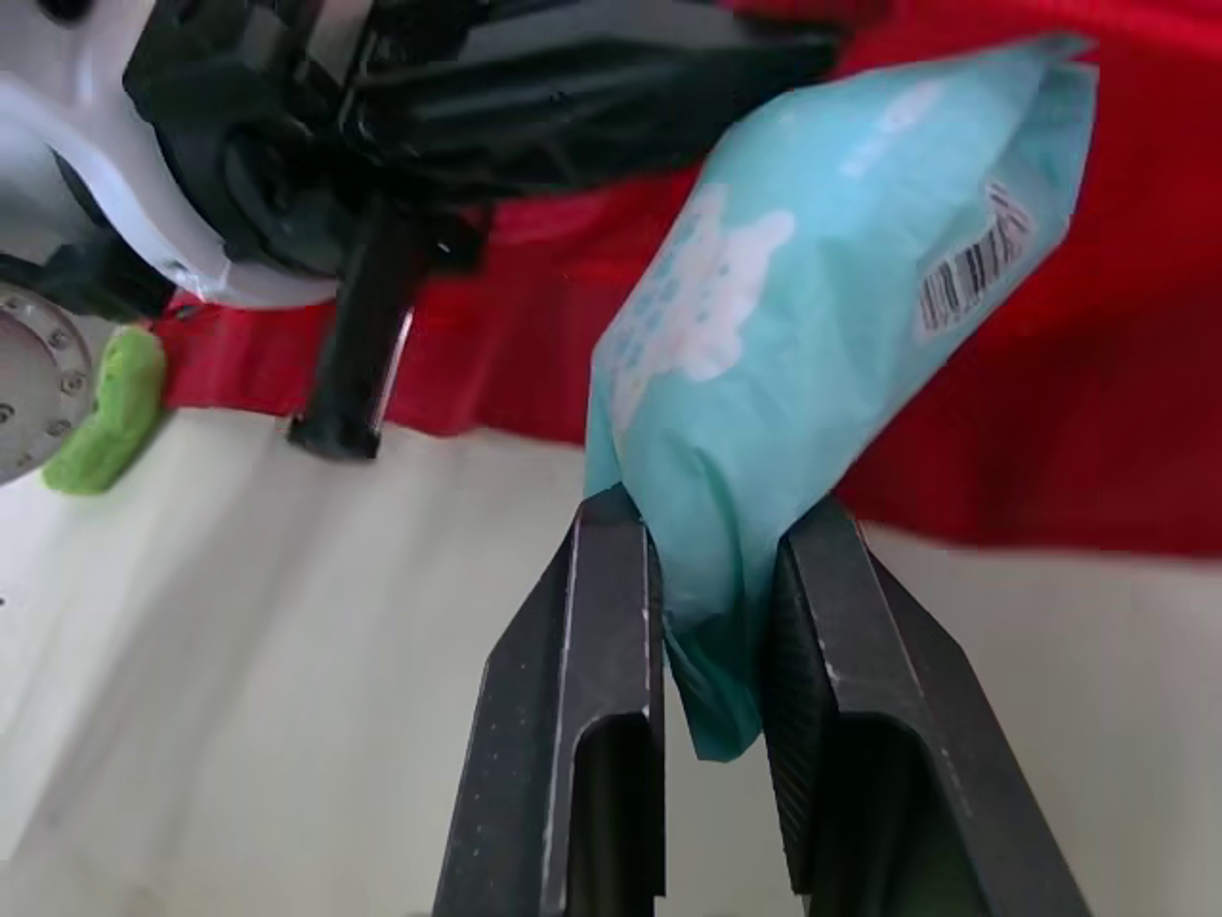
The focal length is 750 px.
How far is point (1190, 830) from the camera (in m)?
0.087
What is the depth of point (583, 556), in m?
0.069
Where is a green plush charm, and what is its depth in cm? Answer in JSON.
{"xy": [96, 457], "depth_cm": 30.8}
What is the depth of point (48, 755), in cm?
25.4
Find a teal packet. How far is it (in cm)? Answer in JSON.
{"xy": [863, 220], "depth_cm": 7.8}
